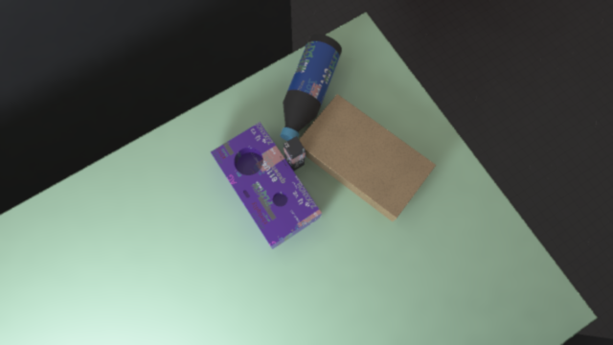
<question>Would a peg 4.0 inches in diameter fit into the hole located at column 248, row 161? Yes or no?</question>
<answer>No.</answer>
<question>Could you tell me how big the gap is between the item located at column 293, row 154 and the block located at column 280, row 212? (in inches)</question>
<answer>0.2</answer>
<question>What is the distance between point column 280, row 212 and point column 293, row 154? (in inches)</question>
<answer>3.8</answer>
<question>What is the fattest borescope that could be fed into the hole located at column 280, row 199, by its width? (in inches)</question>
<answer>1.0</answer>
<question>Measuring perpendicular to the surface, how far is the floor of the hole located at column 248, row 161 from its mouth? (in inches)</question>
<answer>1.1</answer>
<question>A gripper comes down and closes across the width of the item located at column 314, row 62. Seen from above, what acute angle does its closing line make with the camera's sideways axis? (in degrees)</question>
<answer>18</answer>
